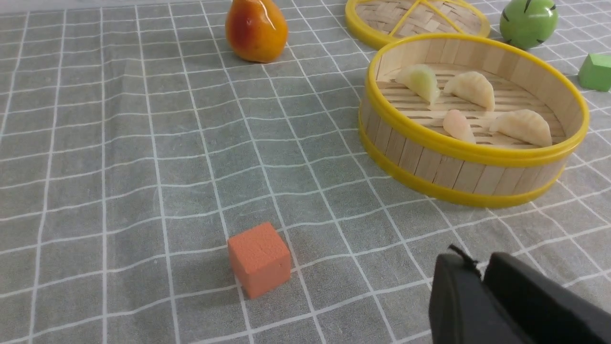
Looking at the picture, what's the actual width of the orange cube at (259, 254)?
roughly 4.5 cm
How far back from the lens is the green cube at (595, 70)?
roughly 59.1 cm
